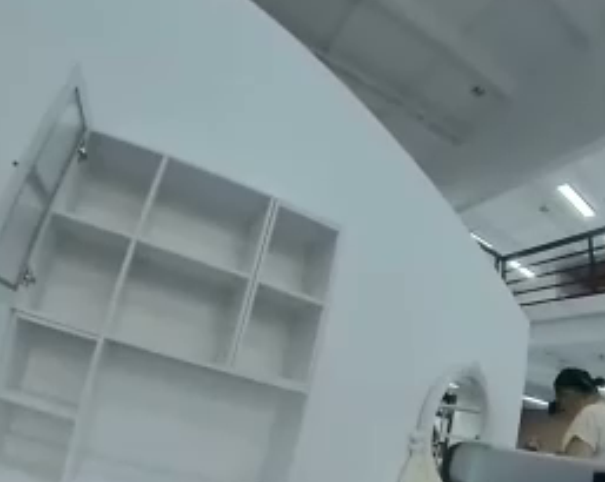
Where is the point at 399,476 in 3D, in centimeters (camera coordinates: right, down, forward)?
(48.2, 107.1, 141.2)

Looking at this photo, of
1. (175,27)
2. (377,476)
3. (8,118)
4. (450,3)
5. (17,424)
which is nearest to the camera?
(17,424)

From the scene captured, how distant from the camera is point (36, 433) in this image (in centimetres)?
86.1

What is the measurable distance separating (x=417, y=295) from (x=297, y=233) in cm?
74.5

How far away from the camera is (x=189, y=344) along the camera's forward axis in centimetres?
119.2

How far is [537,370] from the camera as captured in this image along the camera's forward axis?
4616 millimetres

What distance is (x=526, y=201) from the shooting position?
223.79 inches

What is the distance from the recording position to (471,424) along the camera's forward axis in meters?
1.69

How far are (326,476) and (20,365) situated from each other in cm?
123.5

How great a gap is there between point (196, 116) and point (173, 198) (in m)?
0.41

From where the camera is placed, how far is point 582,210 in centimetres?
566.9

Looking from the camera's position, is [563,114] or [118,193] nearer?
[118,193]

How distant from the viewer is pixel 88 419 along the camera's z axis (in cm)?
95.9

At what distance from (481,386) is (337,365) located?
90.6 cm

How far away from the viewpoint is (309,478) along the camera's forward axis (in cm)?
122.4

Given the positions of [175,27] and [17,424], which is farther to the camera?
[175,27]

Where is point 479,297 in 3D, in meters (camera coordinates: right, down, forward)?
(1.028, 0.297, 1.967)

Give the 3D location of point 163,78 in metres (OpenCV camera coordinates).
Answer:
(-0.588, -0.737, 1.474)

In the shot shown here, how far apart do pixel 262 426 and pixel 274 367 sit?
0.23 meters

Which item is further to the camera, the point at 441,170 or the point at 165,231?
the point at 441,170

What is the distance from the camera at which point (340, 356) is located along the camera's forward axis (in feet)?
4.74

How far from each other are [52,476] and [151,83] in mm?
1571

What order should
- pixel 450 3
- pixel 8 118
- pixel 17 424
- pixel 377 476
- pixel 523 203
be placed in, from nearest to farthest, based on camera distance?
pixel 17 424
pixel 8 118
pixel 377 476
pixel 450 3
pixel 523 203
